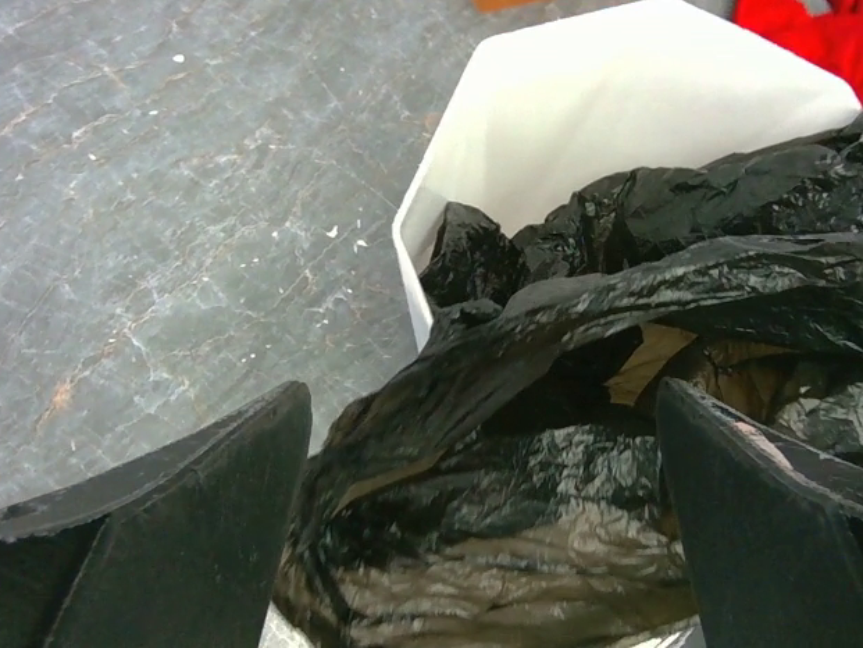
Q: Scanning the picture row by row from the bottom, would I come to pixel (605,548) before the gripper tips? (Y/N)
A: Y
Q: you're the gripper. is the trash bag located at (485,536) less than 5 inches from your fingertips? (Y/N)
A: Y
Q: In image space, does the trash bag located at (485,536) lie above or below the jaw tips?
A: below
